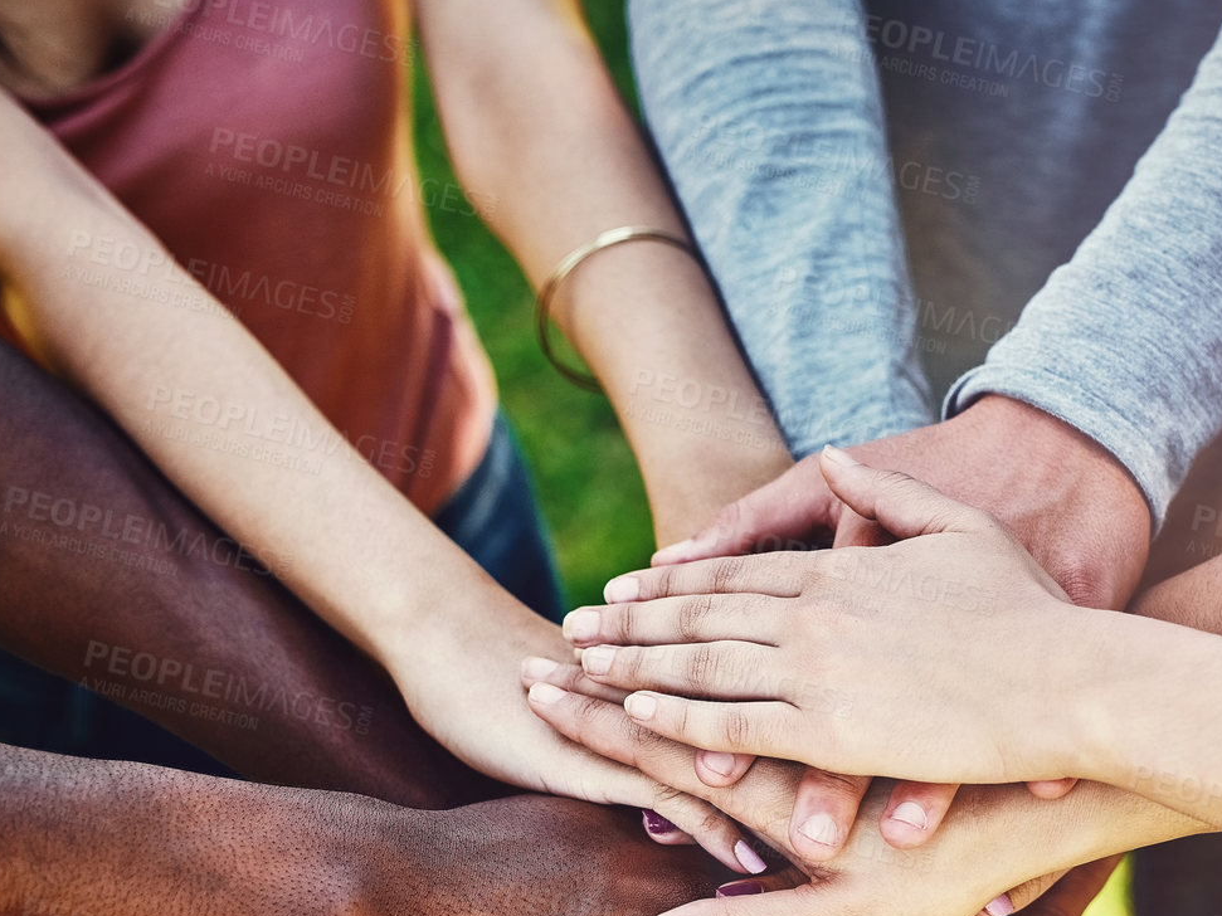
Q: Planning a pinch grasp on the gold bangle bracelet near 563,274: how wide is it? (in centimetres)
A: 6.0
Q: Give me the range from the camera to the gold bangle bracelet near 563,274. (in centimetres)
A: 58.5
